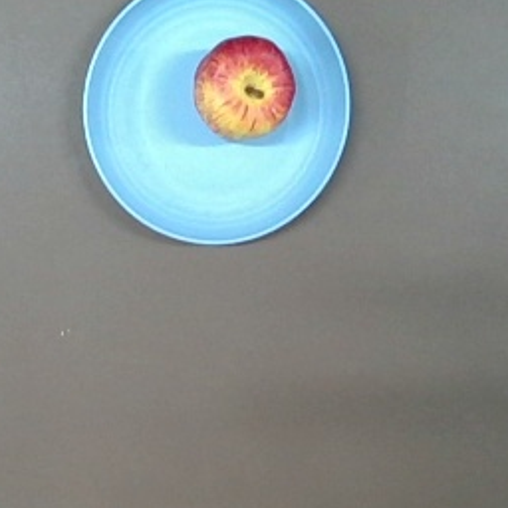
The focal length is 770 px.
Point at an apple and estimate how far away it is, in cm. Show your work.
Pixel: (247, 84)
Endpoints: (245, 36), (245, 139)
Apparent span = 139 − 36 = 103 px
Actual span ≈ 7.0 cm
Depth = focal length × actual span ÷ apparent span = 770 × 7.0 ÷ 103 = 52.3 cm
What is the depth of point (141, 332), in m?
0.64
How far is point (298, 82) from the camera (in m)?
0.58
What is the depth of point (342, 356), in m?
0.64
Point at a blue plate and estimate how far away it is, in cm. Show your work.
Pixel: (197, 187)
Endpoints: (84, 107), (348, 107)
Apparent span = 348 − 84 = 264 px
Actual span ≈ 19.8 cm
Depth = focal length × actual span ÷ apparent span = 770 × 19.8 ÷ 264 = 57.8 cm
